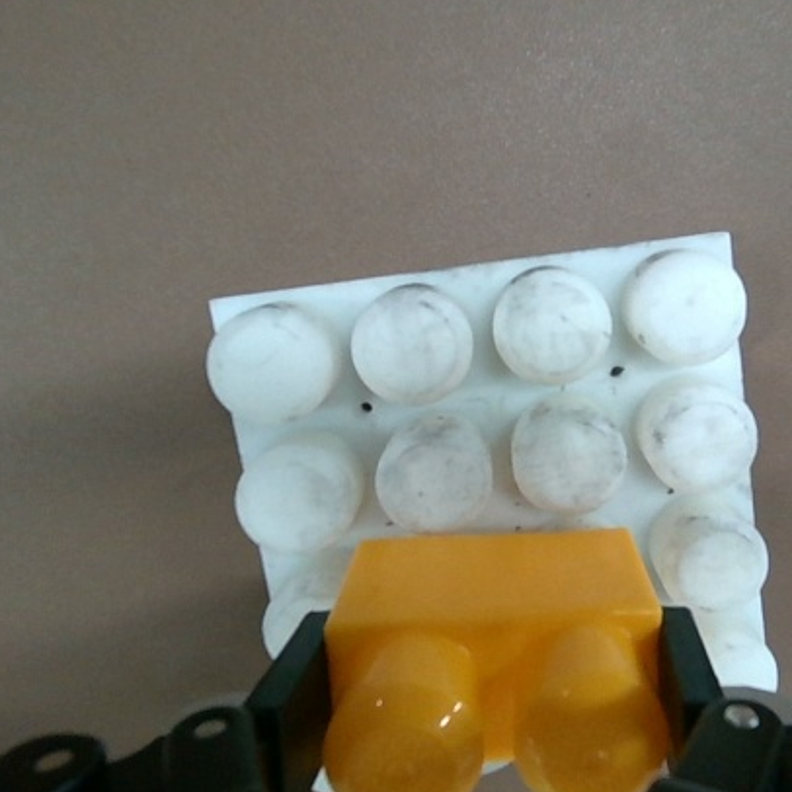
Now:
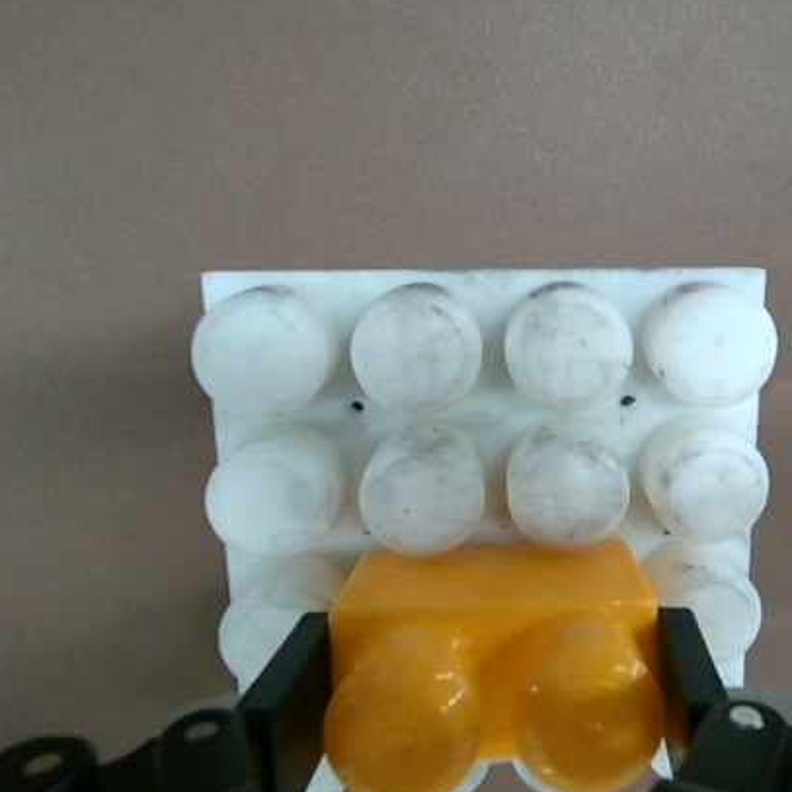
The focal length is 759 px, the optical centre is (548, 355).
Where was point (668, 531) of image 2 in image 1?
[669, 489]
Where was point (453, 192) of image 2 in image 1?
[432, 196]
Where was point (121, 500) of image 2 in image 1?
[161, 515]
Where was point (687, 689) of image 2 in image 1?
on the gripper
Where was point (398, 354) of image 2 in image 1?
[397, 349]
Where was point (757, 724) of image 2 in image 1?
on the gripper
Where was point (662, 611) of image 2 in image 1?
on the gripper
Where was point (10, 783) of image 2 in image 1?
on the gripper
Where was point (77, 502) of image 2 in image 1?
[121, 521]
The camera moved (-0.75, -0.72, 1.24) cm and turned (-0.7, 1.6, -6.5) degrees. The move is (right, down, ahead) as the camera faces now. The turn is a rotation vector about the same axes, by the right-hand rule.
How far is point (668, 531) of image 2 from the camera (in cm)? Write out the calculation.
In image 1: (669, 489)
Lens distortion: small
With the camera's turn undone = (669, 489) rotated by (0.7, -1.6, 6.5) degrees = (632, 491)
Disparity in y = 491 - 531 = -40 px
Pixels from centre = 491 - 355 = 136 px
Depth = (focal length * move down - pixels from centre * move ahead) / disparity = (759 * (-0.72) - 136 * 1.24) / (-40) = (-546.48 - 168.64) / (-40) = -715.12 / (-40) = 17.9 cm
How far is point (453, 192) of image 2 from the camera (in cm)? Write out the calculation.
In image 1: (432, 196)
Lens distortion: small
With the camera's turn undone = (432, 196) rotated by (0.7, -1.6, 6.5) degrees = (429, 172)
Disparity in x = 429 - 453 = -24 px
Pixels from centre = 429 - 548 = -119 px
Depth = (focal length * move right - pixels from centre * move ahead) / disparity = (759 * (-0.75) - (-119) * 1.24) / (-24) = (-569.25 - (-147.56)) / (-24) = -421.69 / (-24) = 17.6 cm
